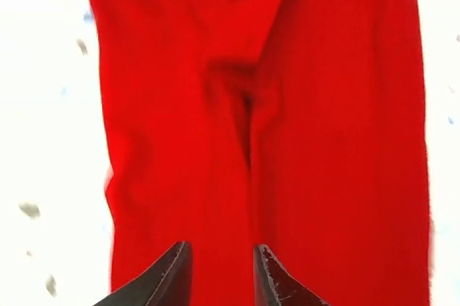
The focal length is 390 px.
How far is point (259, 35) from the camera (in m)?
0.250
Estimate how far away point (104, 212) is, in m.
0.271
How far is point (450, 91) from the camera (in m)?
0.228
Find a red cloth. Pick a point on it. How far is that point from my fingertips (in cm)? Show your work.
Where the fingertips would meet: pixel (221, 251), depth ≈ 14.8 cm
Red cloth: pixel (261, 68), depth ≈ 24.9 cm
Forward = object depth - fingertip depth = 24.9 - 14.8 = 10.1 cm
Right of the fingertips ≈ 2.0 cm
Down from the fingertips ≈ -10.1 cm
Total distance = sqrt(forward^2 + right^2 + down^2) = sqrt(10.1^2 + 2.0^2 + (-10.1)^2) = 14.4 cm
